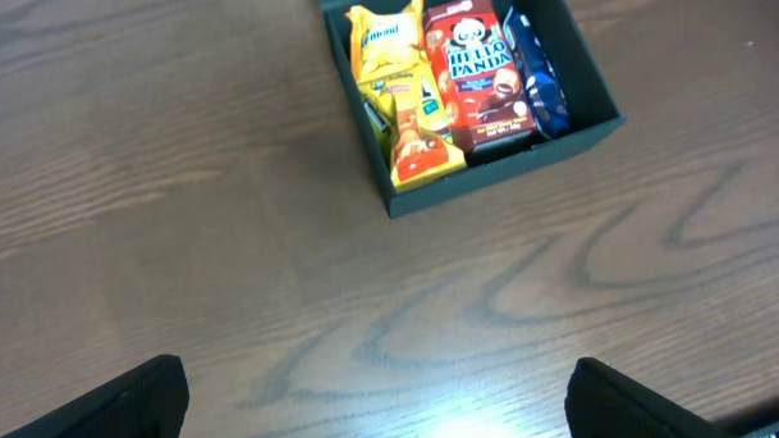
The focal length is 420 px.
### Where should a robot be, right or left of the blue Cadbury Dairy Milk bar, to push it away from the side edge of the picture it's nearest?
Right

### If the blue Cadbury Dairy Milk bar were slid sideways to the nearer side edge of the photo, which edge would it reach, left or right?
Right

